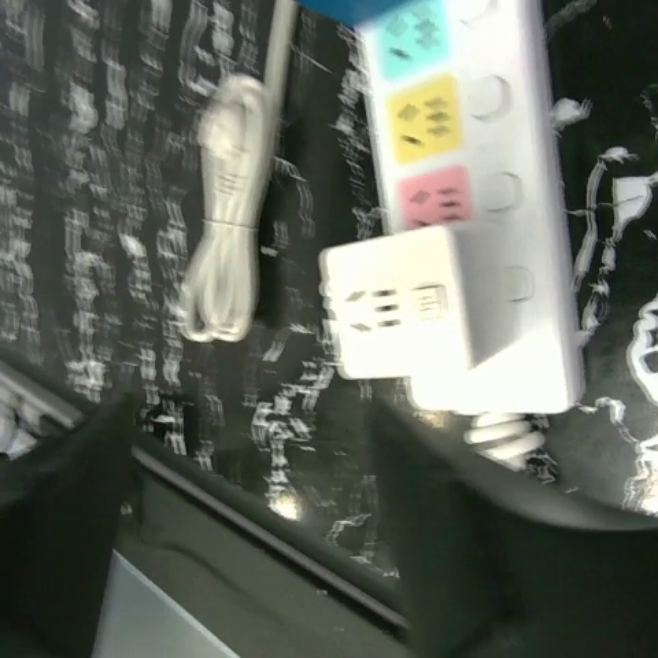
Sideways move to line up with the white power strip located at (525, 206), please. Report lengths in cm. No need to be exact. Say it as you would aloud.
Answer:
right: twelve centimetres
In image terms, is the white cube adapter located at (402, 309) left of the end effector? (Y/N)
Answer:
N
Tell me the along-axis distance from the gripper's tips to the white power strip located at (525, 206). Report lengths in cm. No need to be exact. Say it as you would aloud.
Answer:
eleven centimetres
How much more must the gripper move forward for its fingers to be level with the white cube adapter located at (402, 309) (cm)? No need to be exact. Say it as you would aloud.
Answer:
seven centimetres
